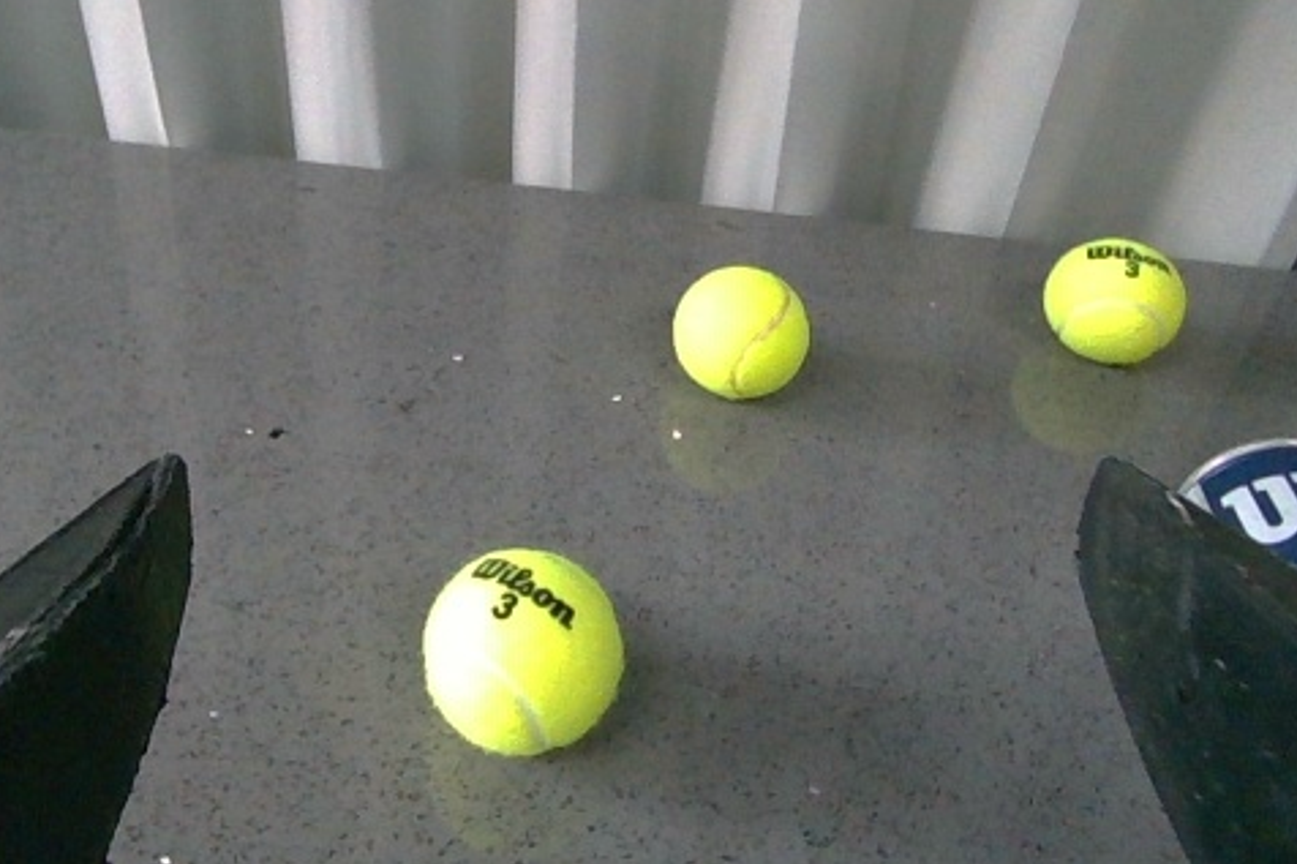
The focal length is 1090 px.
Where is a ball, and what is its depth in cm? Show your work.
Location: (524, 652)
Edge pixels: (523, 549), (523, 756)
Span in the image = 756 - 549 = 207 px
Physical span: about 6.7 cm
Depth = focal length * physical span / span in the image = 1090 * 6.7 / 207 = 35.3 cm
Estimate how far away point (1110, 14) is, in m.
0.632
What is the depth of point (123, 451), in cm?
50.3
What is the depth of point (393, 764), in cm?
37.2
